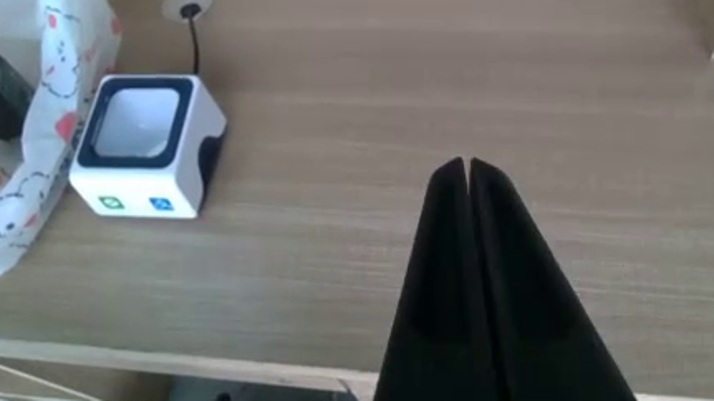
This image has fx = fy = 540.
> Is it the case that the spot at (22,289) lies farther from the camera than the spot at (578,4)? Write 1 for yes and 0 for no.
0
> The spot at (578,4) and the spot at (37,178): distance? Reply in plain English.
They're about 548 millimetres apart.
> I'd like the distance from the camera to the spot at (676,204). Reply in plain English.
Roughly 432 millimetres.
